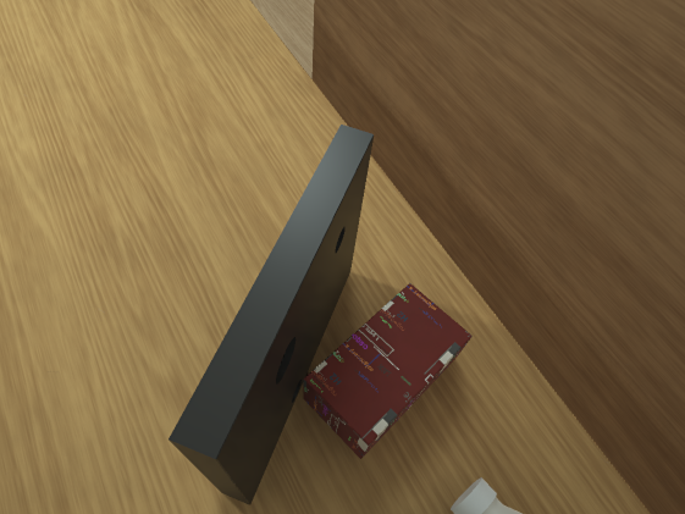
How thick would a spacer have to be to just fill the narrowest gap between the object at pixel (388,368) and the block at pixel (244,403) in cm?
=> 0.5
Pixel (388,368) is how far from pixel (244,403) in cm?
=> 15.8
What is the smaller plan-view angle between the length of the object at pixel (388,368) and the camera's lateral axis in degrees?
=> 45
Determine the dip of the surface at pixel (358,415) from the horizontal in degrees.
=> 0
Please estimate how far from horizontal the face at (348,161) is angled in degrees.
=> 0
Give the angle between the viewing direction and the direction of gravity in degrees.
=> 34
